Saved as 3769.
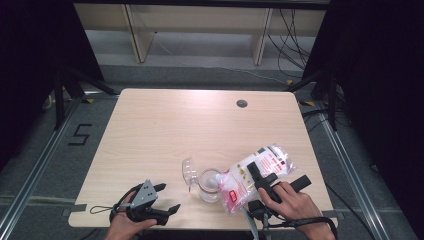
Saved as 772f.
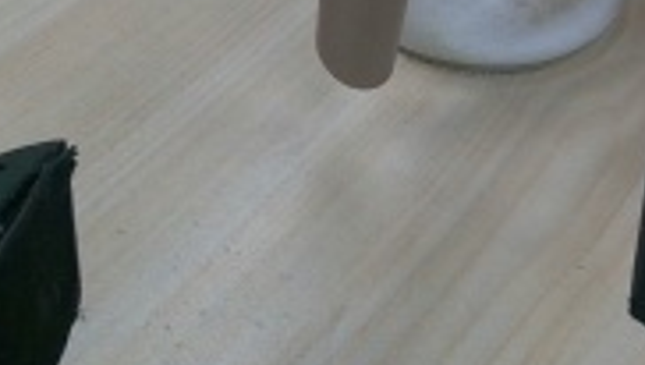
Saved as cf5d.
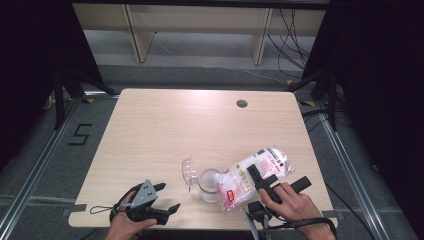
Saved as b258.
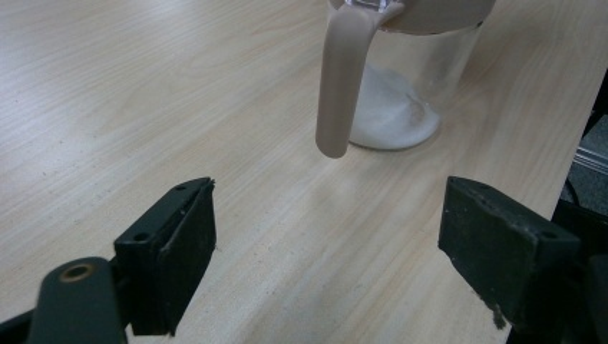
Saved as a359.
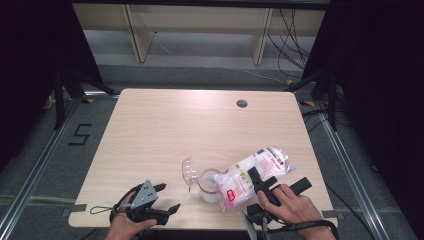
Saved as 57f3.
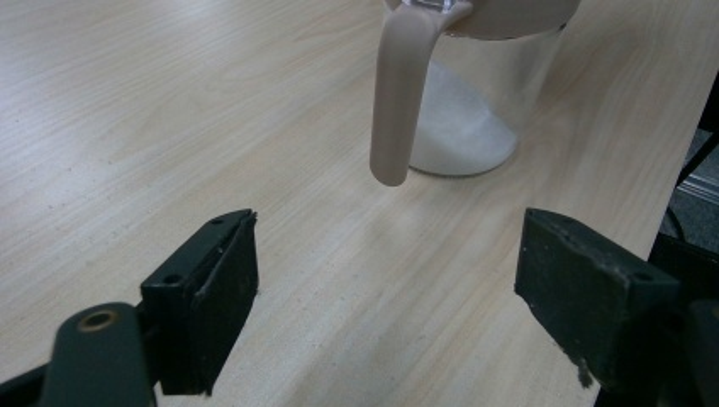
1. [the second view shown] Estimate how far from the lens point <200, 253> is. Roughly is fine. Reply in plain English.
The scene depth at point <200, 253> is 16 cm.
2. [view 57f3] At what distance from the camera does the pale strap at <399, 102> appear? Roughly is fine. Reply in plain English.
From the lens, the pale strap at <399, 102> is about 13 cm away.
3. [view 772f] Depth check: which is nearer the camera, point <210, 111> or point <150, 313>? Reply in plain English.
Of point <210, 111> and point <150, 313>, the camera is closer to point <150, 313>.
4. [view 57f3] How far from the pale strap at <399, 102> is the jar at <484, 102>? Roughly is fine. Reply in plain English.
The distance from the jar at <484, 102> to the pale strap at <399, 102> is 6 cm.
